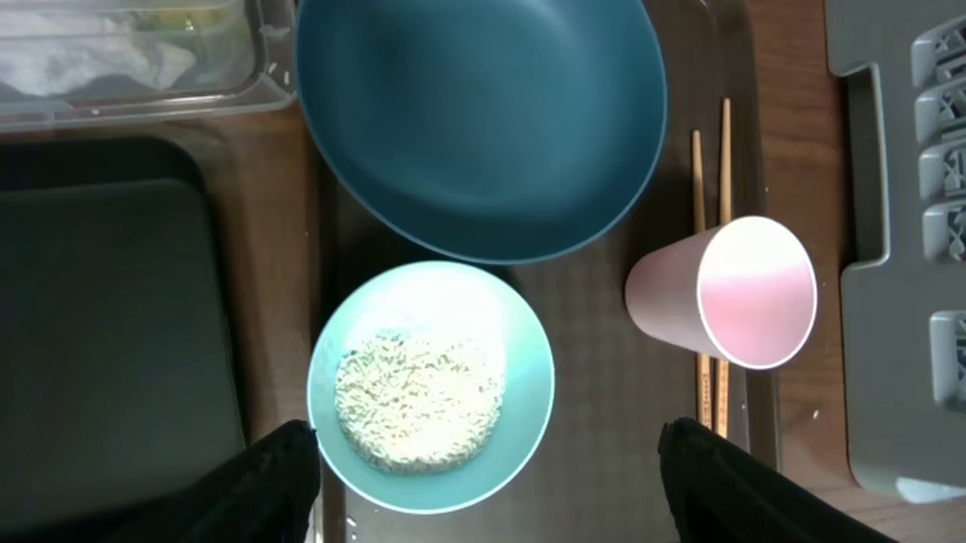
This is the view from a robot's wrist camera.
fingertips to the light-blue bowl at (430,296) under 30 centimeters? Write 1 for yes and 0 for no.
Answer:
1
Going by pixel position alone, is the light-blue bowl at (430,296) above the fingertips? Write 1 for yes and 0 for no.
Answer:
1
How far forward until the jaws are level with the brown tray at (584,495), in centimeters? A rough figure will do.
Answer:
14
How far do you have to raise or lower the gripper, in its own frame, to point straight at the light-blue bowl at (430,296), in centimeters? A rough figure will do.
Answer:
6 down
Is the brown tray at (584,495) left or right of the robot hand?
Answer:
right
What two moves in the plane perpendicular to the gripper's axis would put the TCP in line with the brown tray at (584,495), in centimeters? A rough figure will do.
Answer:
6 right, 19 down
